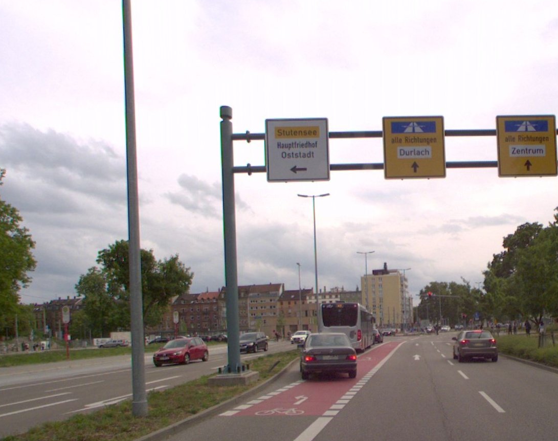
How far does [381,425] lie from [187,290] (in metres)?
51.1

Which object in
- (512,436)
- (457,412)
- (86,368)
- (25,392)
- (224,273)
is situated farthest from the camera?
(86,368)

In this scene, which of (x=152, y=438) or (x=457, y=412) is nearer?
(x=152, y=438)

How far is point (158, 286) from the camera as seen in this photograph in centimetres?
5461

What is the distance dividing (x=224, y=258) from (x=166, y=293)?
145 feet

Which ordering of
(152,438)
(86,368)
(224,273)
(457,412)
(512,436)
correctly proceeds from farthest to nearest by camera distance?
(86,368)
(224,273)
(457,412)
(152,438)
(512,436)

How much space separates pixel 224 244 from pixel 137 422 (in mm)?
6850

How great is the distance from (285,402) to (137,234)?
4.18 metres

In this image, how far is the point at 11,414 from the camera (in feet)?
39.8

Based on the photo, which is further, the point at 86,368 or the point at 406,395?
the point at 86,368

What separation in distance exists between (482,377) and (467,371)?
7.60ft

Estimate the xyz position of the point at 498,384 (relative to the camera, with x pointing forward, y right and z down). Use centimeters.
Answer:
(1138, 558, 404)

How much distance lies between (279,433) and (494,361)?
52.0 ft

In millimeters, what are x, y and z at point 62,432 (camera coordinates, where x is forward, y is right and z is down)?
(7825, -3087, 3096)

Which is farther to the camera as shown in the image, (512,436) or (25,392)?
(25,392)

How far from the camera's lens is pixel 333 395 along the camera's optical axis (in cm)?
1095

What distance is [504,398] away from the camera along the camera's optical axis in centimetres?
914

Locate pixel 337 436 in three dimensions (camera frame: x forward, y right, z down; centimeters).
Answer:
(675, 80, 301)

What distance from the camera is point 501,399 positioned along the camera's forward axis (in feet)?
29.5

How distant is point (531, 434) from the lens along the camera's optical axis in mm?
5780

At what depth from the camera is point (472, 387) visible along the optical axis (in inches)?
446

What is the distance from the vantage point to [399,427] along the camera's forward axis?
6990 mm

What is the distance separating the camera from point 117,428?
7892 mm
